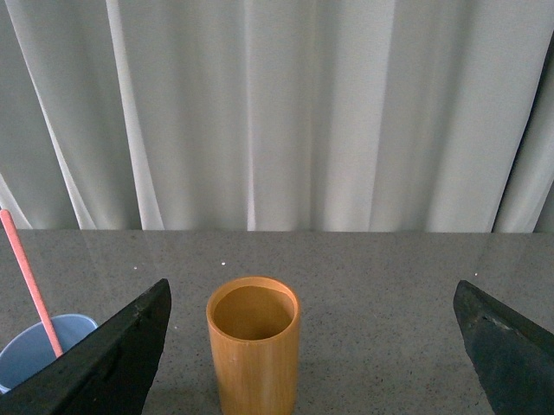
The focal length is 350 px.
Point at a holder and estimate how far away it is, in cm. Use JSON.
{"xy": [254, 345], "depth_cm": 26.7}
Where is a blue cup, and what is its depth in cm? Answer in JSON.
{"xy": [40, 347], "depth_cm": 31.9}
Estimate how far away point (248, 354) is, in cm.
27.2
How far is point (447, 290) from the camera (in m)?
0.501
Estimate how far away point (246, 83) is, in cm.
50.3
